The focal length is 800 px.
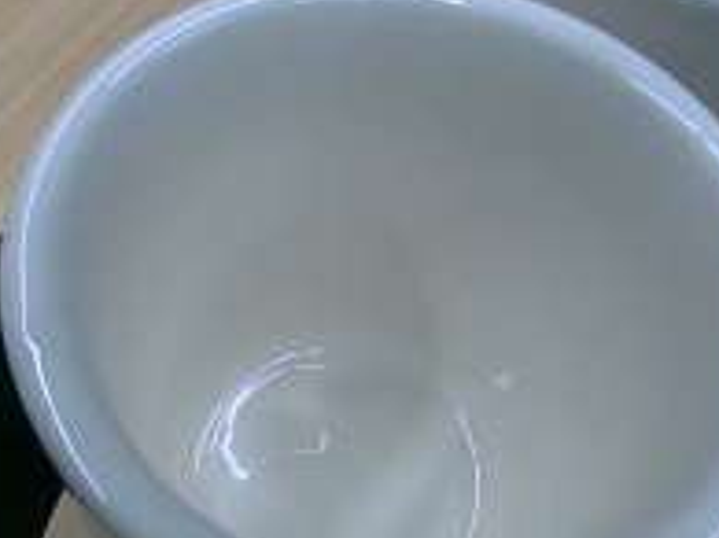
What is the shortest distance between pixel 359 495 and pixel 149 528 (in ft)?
0.208

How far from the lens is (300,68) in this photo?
0.255 ft

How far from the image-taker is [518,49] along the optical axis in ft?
0.246

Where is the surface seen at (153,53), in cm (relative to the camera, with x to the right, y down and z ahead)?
(-1.8, -1.8, 6.8)

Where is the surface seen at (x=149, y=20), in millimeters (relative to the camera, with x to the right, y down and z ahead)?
(-46, -54, 174)

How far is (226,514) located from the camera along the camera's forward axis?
0.353ft

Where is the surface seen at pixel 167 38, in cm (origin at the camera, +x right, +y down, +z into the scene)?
(-1.7, -2.0, 6.9)

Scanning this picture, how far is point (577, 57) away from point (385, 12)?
18 mm

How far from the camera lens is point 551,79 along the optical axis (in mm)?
76

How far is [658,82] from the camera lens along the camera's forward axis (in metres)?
0.071

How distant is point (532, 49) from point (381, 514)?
6.3 cm

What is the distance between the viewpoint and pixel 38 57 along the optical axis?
0.164 metres

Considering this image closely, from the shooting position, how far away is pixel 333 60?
78 millimetres

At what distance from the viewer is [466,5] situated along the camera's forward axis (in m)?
0.076

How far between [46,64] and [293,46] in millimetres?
108

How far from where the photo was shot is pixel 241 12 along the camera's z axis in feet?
0.240

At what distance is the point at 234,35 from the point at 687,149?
4.1 centimetres
